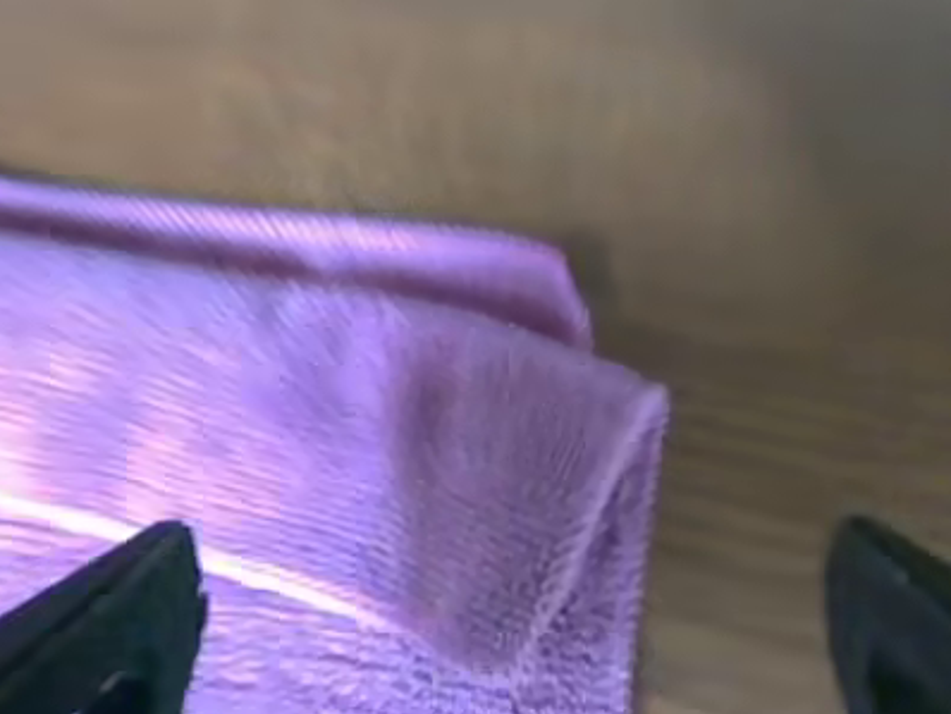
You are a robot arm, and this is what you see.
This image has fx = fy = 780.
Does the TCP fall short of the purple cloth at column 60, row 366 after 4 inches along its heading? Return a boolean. False
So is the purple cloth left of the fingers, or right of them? Left
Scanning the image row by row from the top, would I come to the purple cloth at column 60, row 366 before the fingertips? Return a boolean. True
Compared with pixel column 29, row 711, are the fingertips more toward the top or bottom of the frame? Top
